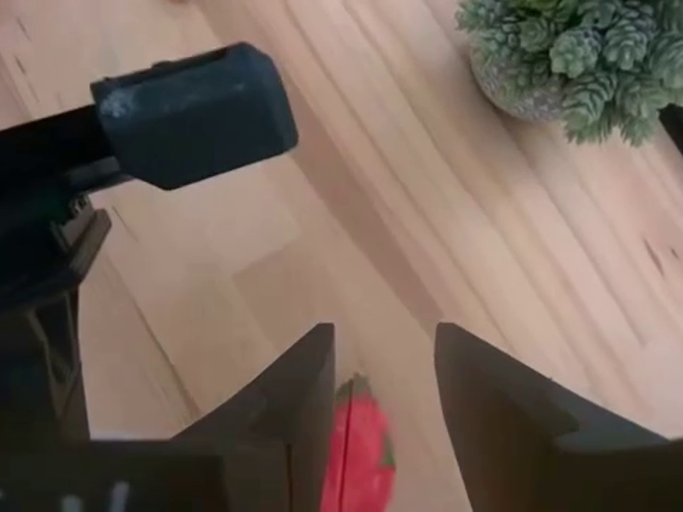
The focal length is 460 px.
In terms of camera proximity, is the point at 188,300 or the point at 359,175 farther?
the point at 359,175

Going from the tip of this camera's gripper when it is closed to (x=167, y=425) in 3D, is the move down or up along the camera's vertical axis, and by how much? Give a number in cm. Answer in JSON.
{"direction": "down", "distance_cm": 6.0}

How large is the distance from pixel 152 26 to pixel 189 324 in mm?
172

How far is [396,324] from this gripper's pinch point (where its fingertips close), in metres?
0.150

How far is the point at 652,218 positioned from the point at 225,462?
37.3cm

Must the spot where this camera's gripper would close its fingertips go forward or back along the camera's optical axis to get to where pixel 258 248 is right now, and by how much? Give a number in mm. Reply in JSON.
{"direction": "forward", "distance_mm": 138}

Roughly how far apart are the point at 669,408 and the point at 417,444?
0.577 ft

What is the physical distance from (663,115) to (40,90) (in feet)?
1.376

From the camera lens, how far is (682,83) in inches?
7.97

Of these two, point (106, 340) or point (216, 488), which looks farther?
point (106, 340)

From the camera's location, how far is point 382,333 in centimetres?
25.3

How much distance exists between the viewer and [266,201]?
255mm

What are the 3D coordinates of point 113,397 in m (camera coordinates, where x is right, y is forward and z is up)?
(-0.105, 0.213, -0.065)

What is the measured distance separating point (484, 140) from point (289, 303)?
0.169 m

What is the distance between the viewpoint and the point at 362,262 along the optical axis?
0.260 meters

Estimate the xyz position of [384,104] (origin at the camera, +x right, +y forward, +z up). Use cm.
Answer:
(2.7, 29.0, 9.5)

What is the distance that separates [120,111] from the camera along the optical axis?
8.1cm

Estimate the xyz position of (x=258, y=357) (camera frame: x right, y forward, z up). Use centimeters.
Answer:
(-4.2, 23.4, -5.1)

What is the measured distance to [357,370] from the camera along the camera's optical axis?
0.802 ft

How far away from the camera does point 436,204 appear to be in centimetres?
28.1

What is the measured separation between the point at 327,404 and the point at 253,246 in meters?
0.169

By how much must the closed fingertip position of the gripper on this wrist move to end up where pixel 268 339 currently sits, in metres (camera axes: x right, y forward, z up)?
(-0.050, 0.128, -0.023)

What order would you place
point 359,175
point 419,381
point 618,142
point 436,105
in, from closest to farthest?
point 419,381, point 359,175, point 436,105, point 618,142

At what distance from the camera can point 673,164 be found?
0.344 metres

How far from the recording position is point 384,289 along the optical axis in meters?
0.259

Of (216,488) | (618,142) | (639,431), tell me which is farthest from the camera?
(618,142)

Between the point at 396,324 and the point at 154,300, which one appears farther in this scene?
the point at 396,324
